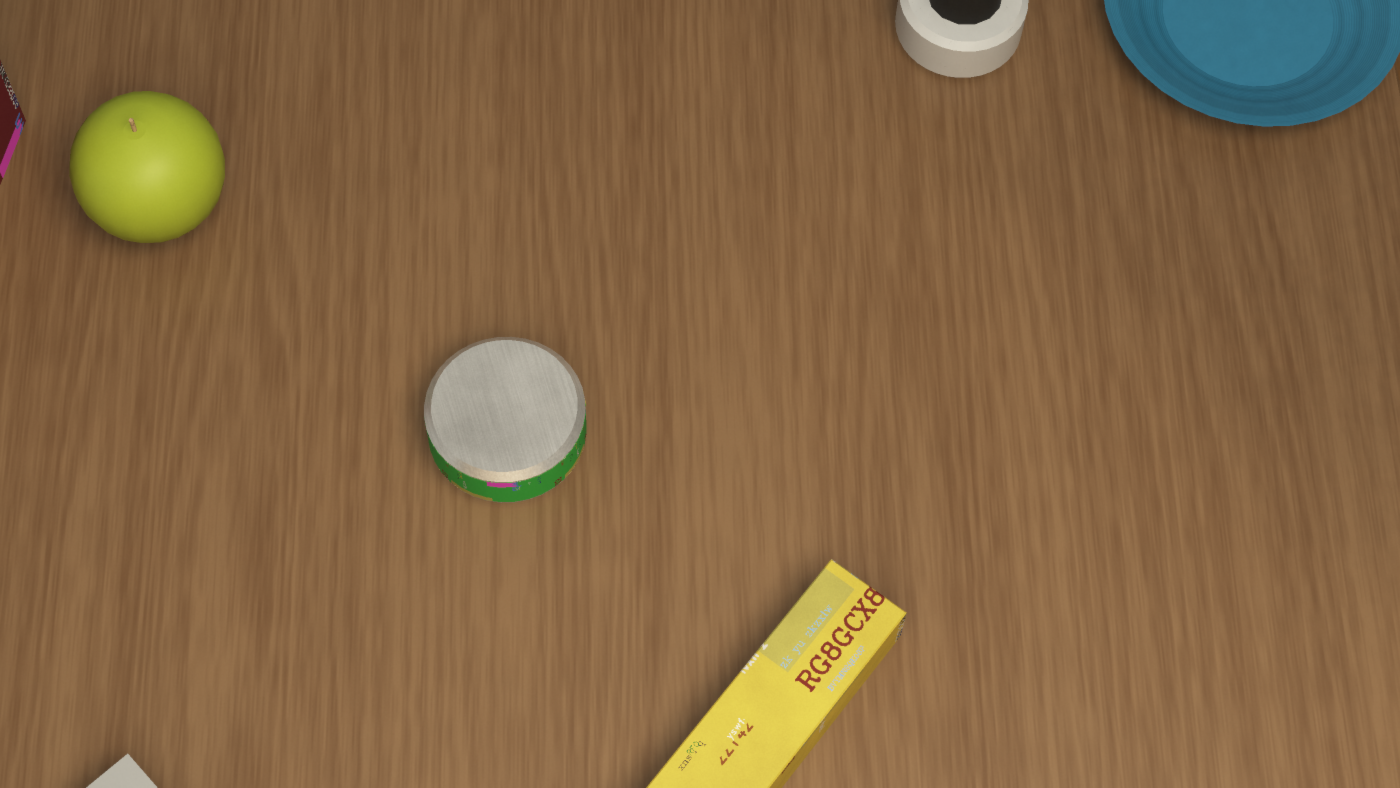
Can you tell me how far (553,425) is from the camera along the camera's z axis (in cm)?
128.8

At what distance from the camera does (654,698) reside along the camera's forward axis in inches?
49.62

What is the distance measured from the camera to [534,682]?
1.263 meters

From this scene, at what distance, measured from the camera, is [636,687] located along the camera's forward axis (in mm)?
1263

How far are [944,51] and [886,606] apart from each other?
34.5cm

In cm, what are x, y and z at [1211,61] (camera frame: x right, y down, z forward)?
(29.8, -19.4, 143.3)

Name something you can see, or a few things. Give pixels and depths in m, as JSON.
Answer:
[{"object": "can", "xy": [505, 419], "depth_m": 1.289}]

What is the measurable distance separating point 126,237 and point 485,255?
195 millimetres

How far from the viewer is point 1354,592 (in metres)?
1.294

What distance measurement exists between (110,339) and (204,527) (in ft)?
0.414

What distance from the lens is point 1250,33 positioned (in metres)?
1.442

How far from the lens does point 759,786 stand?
3.949ft

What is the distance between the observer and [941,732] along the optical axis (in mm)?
1256

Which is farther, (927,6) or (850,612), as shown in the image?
(927,6)

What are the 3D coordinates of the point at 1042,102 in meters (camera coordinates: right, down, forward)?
(0.198, -0.169, 1.423)

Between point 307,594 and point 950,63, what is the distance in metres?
0.474

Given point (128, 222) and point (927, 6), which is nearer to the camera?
point (128, 222)

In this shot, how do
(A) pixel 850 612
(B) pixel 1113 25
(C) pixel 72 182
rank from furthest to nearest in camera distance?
(B) pixel 1113 25
(C) pixel 72 182
(A) pixel 850 612
